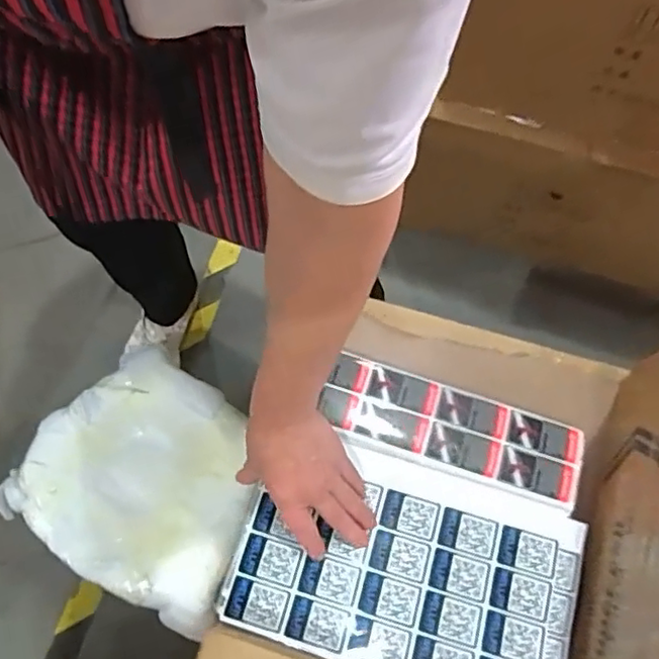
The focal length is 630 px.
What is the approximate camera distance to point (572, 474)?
583mm

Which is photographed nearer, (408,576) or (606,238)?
(408,576)

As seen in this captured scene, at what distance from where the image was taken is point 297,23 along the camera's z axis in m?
0.243

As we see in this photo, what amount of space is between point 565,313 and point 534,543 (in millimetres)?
672

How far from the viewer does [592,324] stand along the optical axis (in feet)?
3.754

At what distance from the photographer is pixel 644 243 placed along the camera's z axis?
1072mm

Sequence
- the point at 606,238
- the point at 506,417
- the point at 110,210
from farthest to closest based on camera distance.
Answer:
the point at 606,238 > the point at 110,210 > the point at 506,417

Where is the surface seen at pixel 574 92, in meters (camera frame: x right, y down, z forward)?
(0.326, -0.312, 0.904)

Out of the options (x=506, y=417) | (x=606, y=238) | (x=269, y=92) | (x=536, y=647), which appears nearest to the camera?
(x=269, y=92)

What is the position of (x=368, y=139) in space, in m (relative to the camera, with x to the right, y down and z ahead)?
(0.016, -0.079, 0.280)

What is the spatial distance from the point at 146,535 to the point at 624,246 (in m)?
0.872

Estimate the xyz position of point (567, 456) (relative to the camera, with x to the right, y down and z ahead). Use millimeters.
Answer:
(219, 120, 593)

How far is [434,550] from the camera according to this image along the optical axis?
54.9 centimetres

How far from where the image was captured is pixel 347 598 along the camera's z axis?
52.4 cm

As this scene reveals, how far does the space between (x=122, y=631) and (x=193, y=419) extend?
0.426 meters

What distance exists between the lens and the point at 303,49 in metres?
0.253

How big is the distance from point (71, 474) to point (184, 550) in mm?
164

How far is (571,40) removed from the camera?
33.60 inches

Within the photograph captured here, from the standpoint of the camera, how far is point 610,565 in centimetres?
52.7

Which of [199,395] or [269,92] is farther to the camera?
[199,395]

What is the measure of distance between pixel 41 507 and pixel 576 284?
95.2 cm

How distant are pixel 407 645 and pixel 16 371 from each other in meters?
0.854
